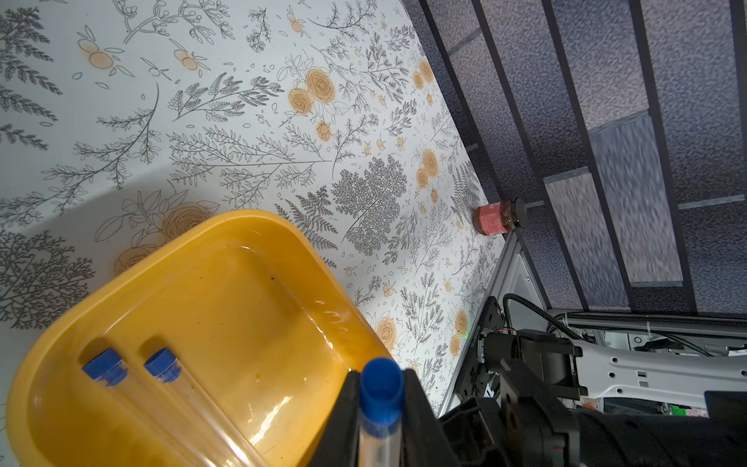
Which thirds line could the red-labelled jar reach without crossing the centre of the frame: right or left? right
If the red-labelled jar had to be moved to sit on the centre marker, should it go left or right? left
If the arm drove the camera straight at either of the outer tube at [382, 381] or the red-labelled jar at the same speed, which would leave less time to stop before impact? the outer tube
